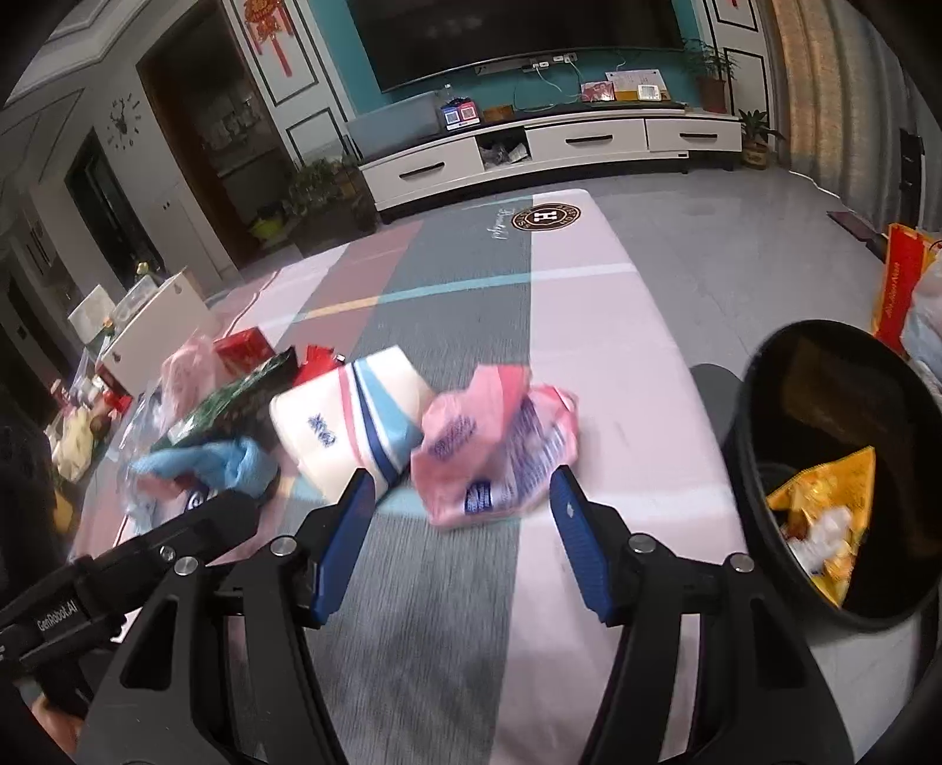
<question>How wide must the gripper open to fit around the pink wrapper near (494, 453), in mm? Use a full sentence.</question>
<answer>The pink wrapper near (494, 453) measures 70 millimetres across.</answer>
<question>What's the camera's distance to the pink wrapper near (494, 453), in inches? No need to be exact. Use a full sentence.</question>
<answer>The camera is separated from the pink wrapper near (494, 453) by 6 inches.</answer>
